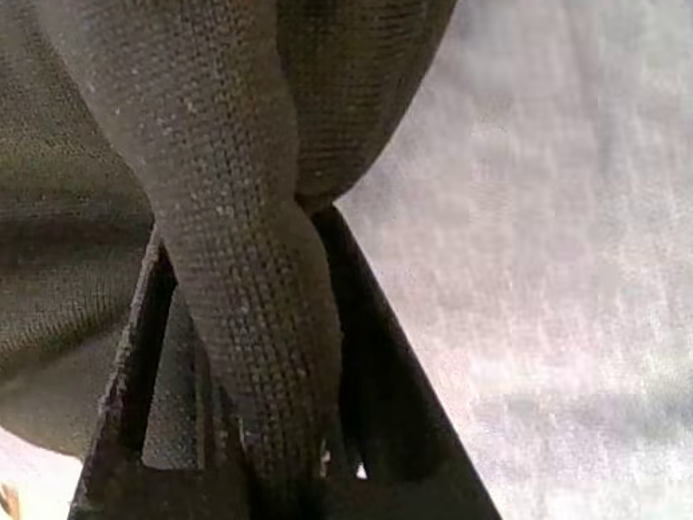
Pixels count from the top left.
| more distant of point (322, 97) / point (437, 66) | point (437, 66) |
| foreground pick, point (690, 188) vs point (303, 38) | point (303, 38) |
| depth difference (point (410, 257) farther than point (629, 42)) | 1.3 inches |
| point (390, 373) depth estimate | 3.9 inches |
| range point (629, 42) to point (437, 66) | 1.1 inches |
| point (390, 373) / point (690, 188) distance | 2.7 inches |
| point (303, 38) to point (410, 257) dist | 2.3 inches |
